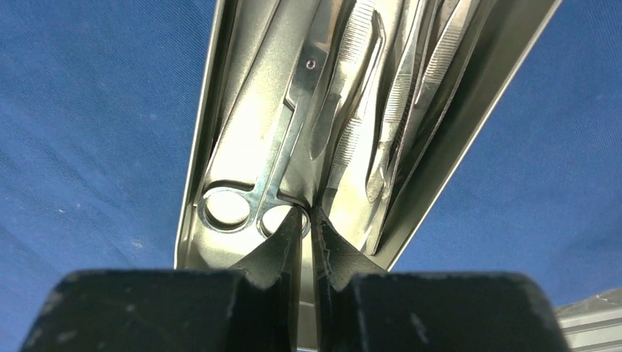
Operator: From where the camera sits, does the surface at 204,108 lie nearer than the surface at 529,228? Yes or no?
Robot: Yes
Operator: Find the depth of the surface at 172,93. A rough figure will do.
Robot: 12 cm
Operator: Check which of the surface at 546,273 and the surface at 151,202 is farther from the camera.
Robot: The surface at 546,273
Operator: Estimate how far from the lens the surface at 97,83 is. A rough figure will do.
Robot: 11 cm
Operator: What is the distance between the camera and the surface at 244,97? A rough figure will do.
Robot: 12 cm
